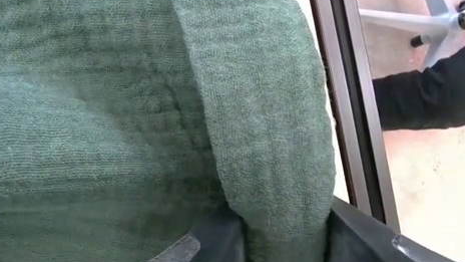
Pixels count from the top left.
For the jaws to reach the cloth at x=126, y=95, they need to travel 5 cm left, 4 cm up and 1 cm forward.
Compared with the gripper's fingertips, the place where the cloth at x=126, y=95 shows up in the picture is higher.
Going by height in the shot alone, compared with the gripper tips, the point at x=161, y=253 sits lower.
